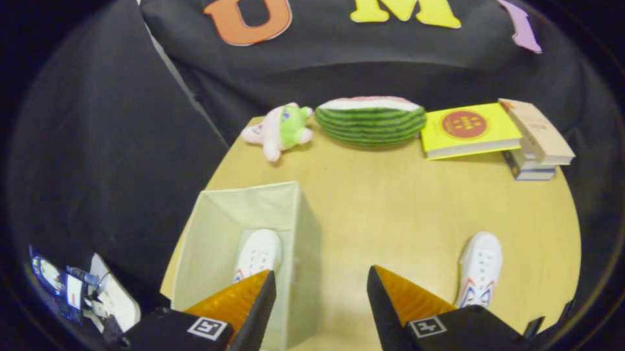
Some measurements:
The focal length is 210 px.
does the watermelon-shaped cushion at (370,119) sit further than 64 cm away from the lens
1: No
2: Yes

1

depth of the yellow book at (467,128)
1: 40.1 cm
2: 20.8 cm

1

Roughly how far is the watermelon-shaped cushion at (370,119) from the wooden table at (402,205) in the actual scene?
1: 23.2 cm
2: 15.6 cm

1

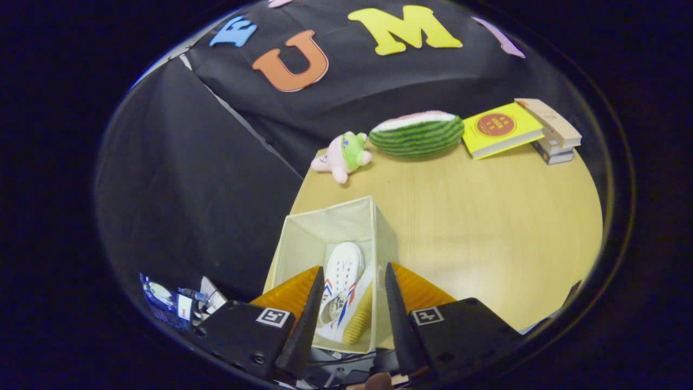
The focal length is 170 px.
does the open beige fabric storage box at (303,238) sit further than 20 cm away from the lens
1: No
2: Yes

2

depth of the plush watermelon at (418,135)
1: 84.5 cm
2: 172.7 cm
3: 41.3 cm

3

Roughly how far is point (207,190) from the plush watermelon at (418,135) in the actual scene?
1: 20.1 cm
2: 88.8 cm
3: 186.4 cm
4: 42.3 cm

2

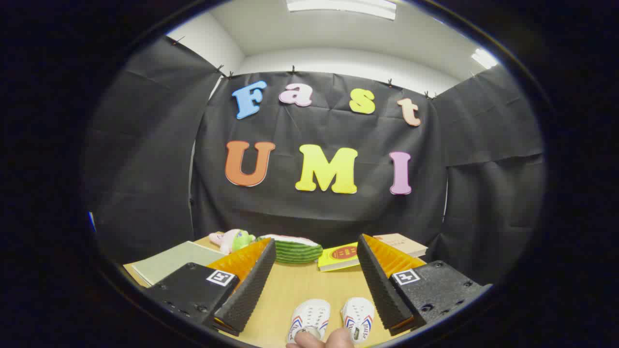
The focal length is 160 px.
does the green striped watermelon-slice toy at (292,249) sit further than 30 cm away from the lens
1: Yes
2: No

1

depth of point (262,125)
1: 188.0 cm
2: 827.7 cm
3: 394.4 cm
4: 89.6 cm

4

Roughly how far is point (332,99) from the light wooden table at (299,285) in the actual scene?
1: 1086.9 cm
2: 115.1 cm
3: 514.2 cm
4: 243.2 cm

2

